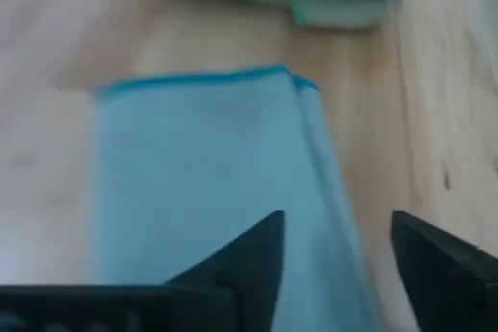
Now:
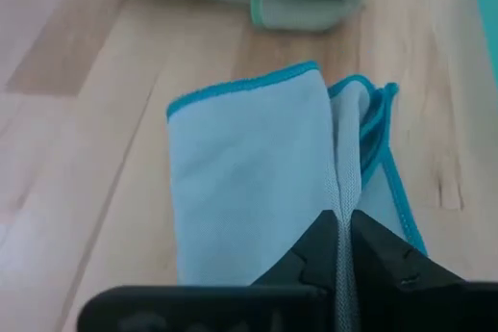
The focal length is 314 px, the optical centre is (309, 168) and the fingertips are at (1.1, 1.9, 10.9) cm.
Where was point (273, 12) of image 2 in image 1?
[317, 10]
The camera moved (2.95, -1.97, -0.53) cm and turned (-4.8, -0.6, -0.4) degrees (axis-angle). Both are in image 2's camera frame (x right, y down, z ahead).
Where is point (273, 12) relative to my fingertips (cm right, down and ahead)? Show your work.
Match in image 1: (317, 10)
Lens distortion: small
With the camera's turn undone = (317, 10) rotated by (4.8, 0.6, 0.4) degrees = (322, -24)
Shift in x = 322 − 273 = 49 px
Pixels from centre = 322 − 309 = 13 px
Depth = (focal length × move right − pixels from centre × move ahead) / shift = (314 × 2.95 − 13 × (-0.53)) / 49 = (926.3 − (-6.89)) / 49 = 933.19 / 49 = 19.0 cm
Right of the camera = (x − centre x) × depth / focal length = (273 − 309) × 19.0 / 314 = -2.2 cm
Down from the camera = (y − centre y) × depth / focal length = (12 − 168) × 19.0 / 314 = -9.4 cm
From the fingertips = (right, down, depth) − fingertips = (-2.2, -9.4, 19.0) − (1.1, 1.9, 10.9) = (-3.3, -11.3, 8.1) cm
Would closing now pinch that exact spot? no
